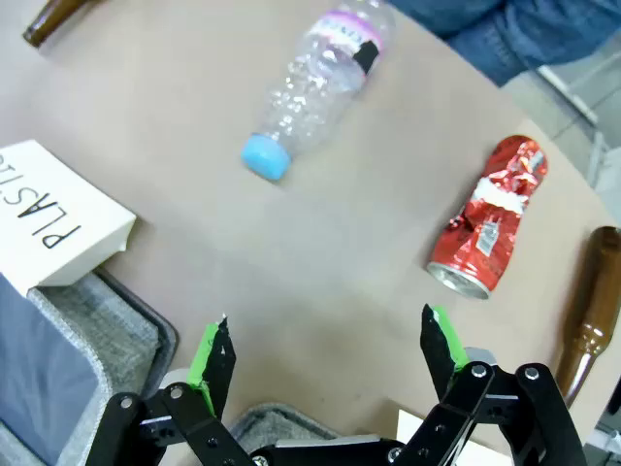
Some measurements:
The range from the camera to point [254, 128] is 259 mm.
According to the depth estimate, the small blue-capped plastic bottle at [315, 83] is 224 mm from the camera.
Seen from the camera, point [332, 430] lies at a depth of 242 mm.
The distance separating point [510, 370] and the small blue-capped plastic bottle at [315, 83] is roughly 288 mm.
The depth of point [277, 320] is 248 mm.
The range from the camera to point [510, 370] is 267 mm.
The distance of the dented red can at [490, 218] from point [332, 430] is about 195 mm.
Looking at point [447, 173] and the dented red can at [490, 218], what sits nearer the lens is the dented red can at [490, 218].
